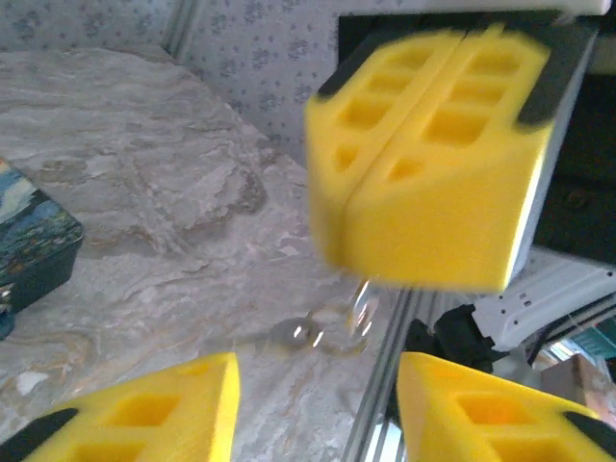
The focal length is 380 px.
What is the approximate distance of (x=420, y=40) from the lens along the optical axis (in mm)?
83

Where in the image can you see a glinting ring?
[337,327]

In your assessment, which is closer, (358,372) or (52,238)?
(52,238)

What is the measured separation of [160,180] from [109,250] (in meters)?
0.148

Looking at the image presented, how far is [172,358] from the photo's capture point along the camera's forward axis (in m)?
0.395

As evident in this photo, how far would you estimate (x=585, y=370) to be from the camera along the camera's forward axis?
69.1cm

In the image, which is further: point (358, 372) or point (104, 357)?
point (358, 372)

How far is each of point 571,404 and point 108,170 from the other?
0.550 metres

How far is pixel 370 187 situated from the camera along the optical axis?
0.170ft

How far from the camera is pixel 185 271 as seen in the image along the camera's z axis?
47.2 cm

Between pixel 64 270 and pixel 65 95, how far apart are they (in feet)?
1.056

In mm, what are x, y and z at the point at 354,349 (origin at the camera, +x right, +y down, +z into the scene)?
(70, 171, 542)

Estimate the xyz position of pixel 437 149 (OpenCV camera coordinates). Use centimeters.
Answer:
(1.9, -1.2, 5.5)

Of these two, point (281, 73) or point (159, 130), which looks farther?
point (281, 73)

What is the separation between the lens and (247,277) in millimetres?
521

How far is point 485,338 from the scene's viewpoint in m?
0.447

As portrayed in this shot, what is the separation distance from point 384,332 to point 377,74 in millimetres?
574

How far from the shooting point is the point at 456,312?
0.476 m
